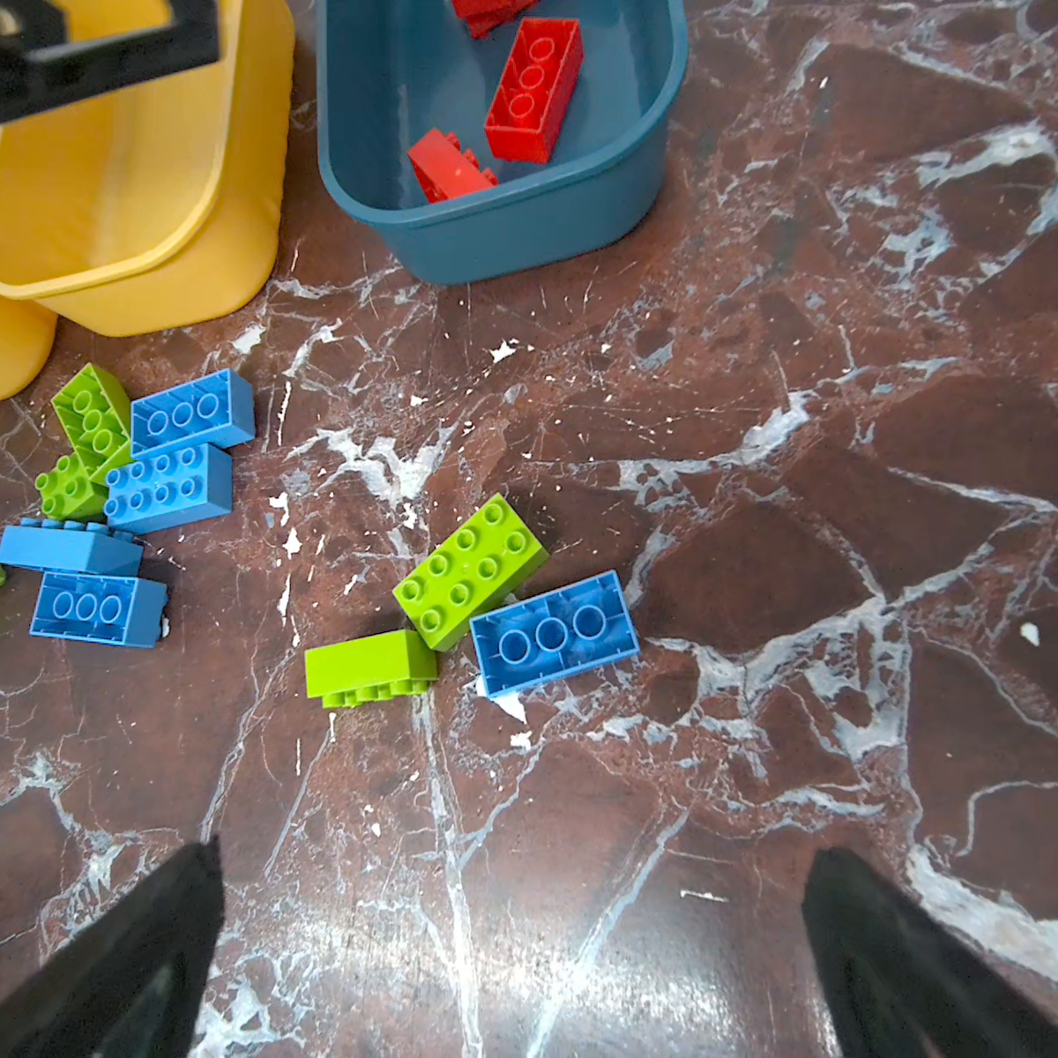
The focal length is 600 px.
1. If you tore the picture into two strips with a vertical tear separating the blue brick at (565, 633) from the blue lego at (89, 607), which strip would the blue lego at (89, 607) be on, the left or right strip?
left
2. With a barrier placed midway between the blue brick at (565, 633) and the blue lego at (89, 607), which side of it in the image, right or left, would the arm reach to grab the blue lego at (89, 607)?
left
